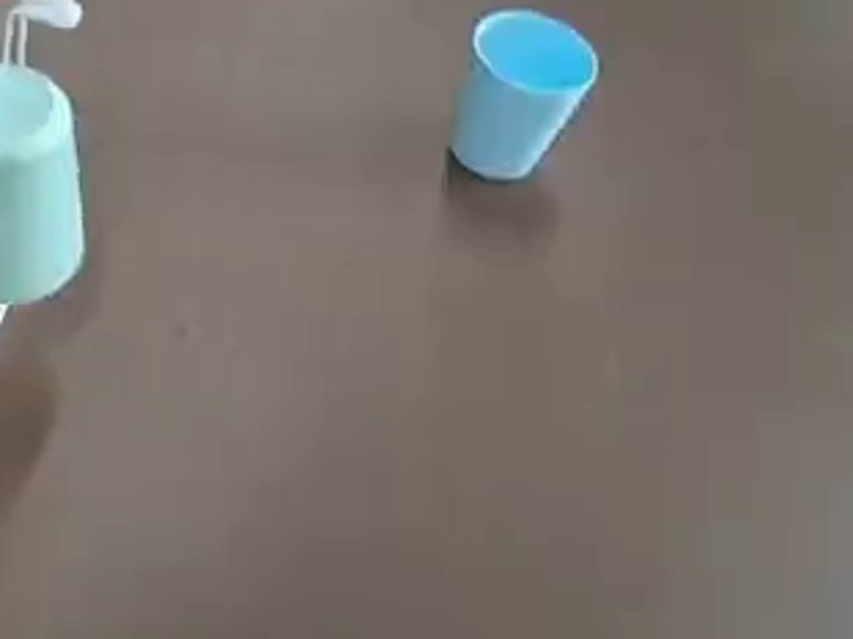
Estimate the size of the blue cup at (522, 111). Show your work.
Real size ~ 10.4 cm
Opposite edges: (506, 180), (545, 14)
Apparent size = sqrt((545 - 506)**2 + (180 - 14)**2) = 171 px
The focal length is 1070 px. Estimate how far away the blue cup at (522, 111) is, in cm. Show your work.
Distance = focal length * real size / apparent size = 1070 * 10.4 / 171 = 65.1 cm
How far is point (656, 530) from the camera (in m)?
0.552
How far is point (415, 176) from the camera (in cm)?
67.1
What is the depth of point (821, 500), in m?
0.582
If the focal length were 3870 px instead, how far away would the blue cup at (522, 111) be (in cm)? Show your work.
Distance = focal length * real size / apparent size = 3870 * 10.4 / 171 = 235.4 cm
